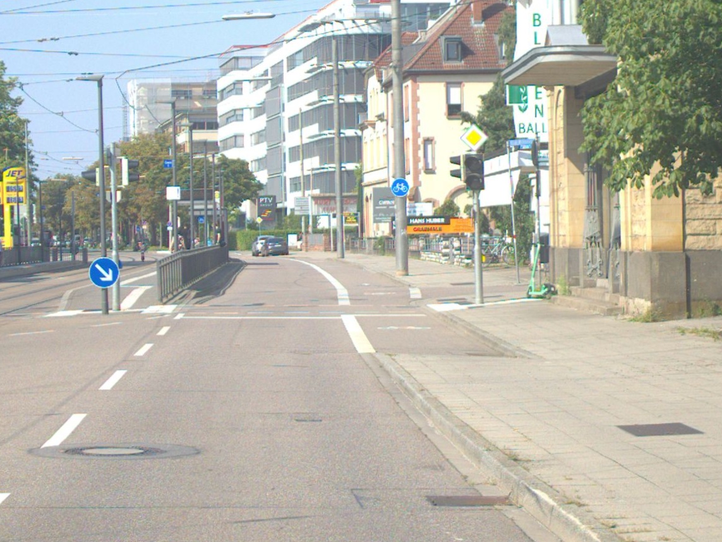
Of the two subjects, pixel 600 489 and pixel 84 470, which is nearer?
pixel 600 489

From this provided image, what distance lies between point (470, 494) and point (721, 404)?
527 centimetres

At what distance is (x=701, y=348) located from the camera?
25984 mm

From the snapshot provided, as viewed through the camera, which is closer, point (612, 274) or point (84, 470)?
point (84, 470)

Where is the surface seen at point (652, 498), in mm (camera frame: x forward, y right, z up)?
(12289, 1646, -1277)

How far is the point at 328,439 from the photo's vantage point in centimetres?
1699

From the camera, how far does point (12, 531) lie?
37.8 feet

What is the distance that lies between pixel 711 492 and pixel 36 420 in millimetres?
7848

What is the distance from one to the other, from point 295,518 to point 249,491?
1.31 meters

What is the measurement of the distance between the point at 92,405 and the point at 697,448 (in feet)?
23.0

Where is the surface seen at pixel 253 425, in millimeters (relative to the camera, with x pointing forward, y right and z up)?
(18170, -902, -1289)

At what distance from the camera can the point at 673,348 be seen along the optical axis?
26392 millimetres

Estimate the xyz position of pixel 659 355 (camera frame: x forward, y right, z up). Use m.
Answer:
(25.52, 3.50, -0.98)

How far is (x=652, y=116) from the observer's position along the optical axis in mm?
26893

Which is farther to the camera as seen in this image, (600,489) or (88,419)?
(88,419)

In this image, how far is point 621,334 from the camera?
30319 mm

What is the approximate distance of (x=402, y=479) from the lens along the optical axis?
14.4 meters

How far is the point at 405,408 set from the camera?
20033mm

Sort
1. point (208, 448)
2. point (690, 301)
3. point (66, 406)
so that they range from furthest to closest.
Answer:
point (690, 301) → point (66, 406) → point (208, 448)

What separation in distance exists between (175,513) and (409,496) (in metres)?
1.75

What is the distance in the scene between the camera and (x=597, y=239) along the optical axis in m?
41.9

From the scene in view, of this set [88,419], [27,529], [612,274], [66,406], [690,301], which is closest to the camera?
[27,529]

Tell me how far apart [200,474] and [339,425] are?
13.1ft
